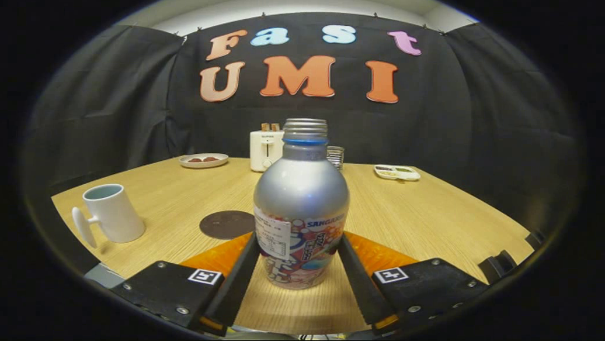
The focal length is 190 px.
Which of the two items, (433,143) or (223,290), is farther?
(433,143)

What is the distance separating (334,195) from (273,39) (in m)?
1.180

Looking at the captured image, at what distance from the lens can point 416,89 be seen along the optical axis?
0.790m

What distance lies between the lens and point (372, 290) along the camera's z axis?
0.219ft

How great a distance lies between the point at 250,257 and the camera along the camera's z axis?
119mm

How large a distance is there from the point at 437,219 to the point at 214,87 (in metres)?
1.288

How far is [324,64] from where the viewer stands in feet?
2.763

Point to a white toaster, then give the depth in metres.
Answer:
[267, 149], 0.685 metres

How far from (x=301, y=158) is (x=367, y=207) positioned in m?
0.330

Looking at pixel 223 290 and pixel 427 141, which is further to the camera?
pixel 427 141

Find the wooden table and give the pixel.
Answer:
[427, 214]

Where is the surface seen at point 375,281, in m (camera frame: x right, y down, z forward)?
(0.038, 0.065, 0.074)

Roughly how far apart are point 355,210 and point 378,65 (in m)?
0.896

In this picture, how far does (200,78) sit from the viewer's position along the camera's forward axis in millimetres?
986

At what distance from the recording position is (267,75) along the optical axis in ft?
2.983

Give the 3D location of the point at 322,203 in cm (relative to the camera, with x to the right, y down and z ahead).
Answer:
(1.2, 2.2, 10.9)

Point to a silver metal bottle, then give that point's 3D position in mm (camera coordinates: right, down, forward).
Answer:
(301, 196), at (0, 17, 108)

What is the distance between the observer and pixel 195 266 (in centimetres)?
8.3

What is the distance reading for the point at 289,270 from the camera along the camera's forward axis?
0.130m

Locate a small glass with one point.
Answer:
(336, 156)

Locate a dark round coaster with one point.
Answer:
(227, 223)

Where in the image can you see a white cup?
[109, 214]
